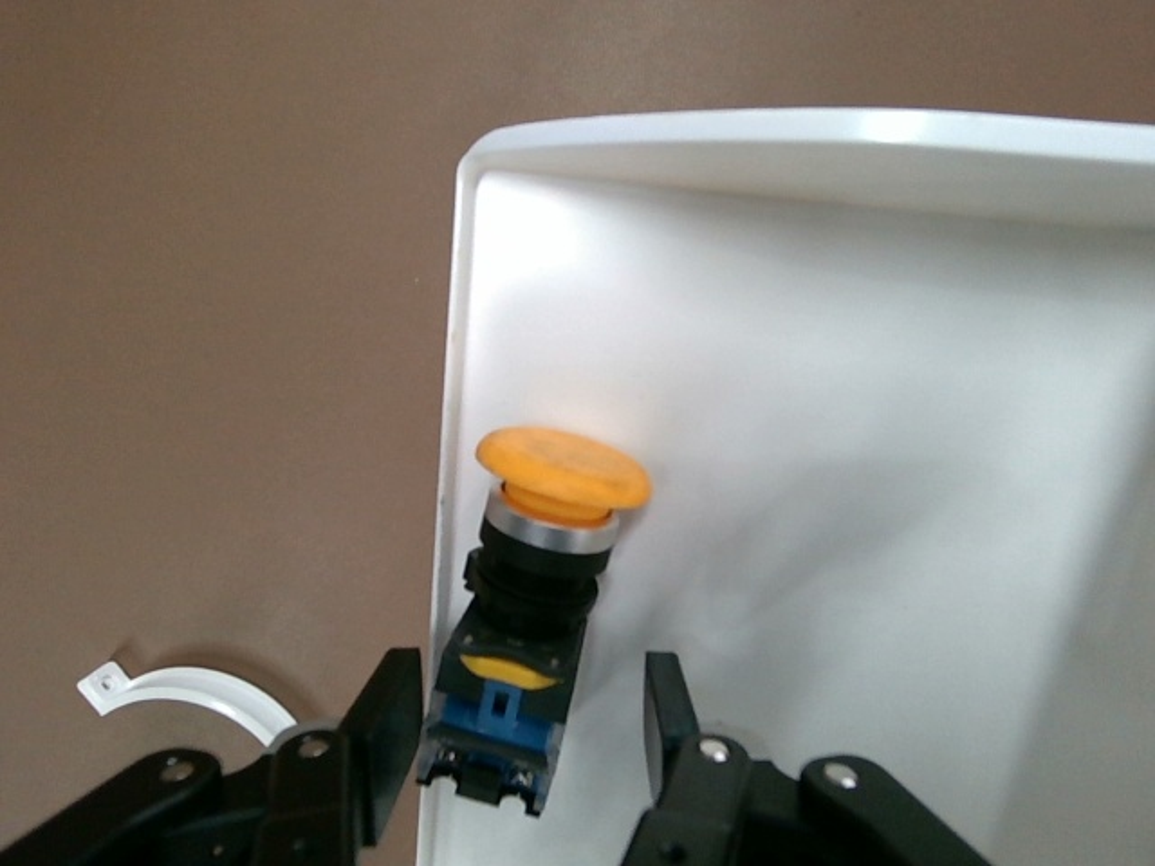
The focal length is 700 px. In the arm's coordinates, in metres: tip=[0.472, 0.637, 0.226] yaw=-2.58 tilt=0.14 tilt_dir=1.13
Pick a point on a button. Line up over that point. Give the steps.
Button: at (544, 524)
Going straight down, the gripper lands at: (536, 689)
Error right in the picture ~ 0.005 m
Error up in the picture ~ 0.044 m
Picture right, in the arm's axes = (cos(yaw), sin(yaw)) = (cos(-2.58), sin(-2.58)) = (-0.846, -0.533)
Picture up, in the arm's axes = (-sin(yaw), cos(yaw)) = (0.533, -0.846)
Move = error right * picture right + error up * picture up = 0.005 * (-0.846, -0.533) + 0.044 * (0.533, -0.846) = (0.019, -0.040) m
Target = tip + move = (0.472, 0.637) + (0.019, -0.040) = (0.491, 0.597) m
Length of the move = sqrt(0.019**2 + (-0.040)**2) = 0.044 m
Lined up already (within 0.02 m)? 0.044 >= 0.02, so no
